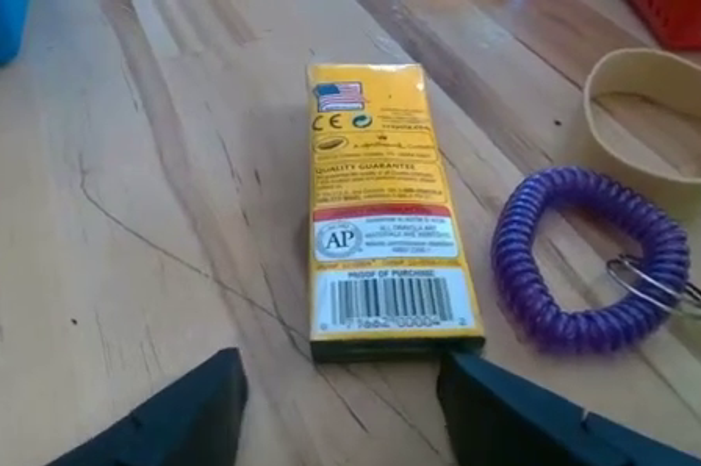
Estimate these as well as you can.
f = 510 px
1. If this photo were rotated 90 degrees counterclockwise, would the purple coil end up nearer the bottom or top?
Top.
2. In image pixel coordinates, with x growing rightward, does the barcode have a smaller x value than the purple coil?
Yes.
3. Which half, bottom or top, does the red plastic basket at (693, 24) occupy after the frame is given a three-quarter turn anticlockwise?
Bottom.
